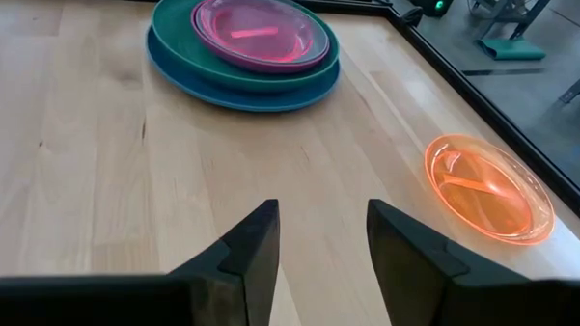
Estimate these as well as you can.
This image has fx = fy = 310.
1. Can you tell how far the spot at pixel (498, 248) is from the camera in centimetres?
31.7
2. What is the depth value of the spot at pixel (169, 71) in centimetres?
35.8
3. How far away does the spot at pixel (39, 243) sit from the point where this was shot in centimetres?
22.9
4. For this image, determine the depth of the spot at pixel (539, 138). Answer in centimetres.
228.2
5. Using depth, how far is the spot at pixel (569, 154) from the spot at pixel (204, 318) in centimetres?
298.0
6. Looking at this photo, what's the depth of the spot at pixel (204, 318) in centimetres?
4.0
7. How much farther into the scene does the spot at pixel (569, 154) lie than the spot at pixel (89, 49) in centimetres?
183.4
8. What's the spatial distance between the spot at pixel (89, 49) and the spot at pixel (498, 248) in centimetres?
51.9
